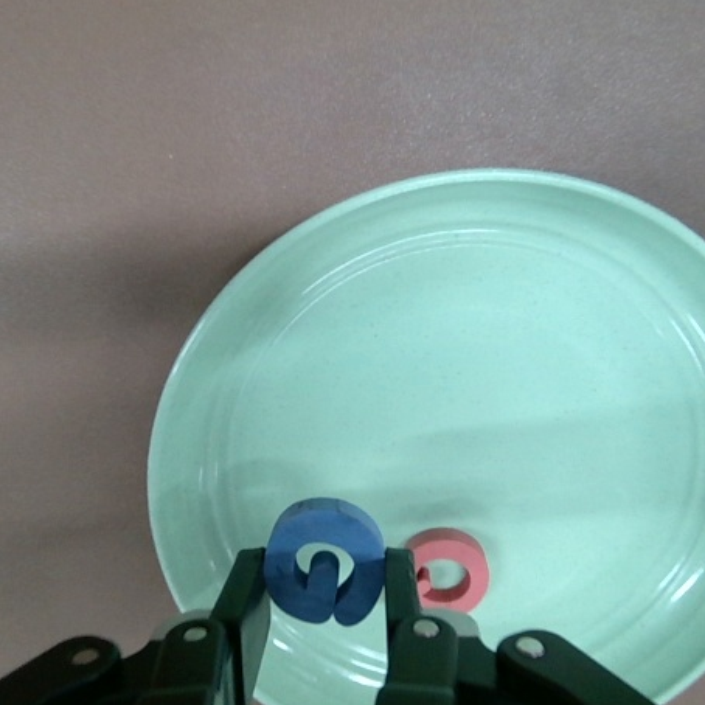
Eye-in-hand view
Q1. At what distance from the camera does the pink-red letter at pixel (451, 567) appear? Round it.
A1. 8 inches

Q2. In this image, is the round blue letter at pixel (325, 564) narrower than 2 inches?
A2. Yes

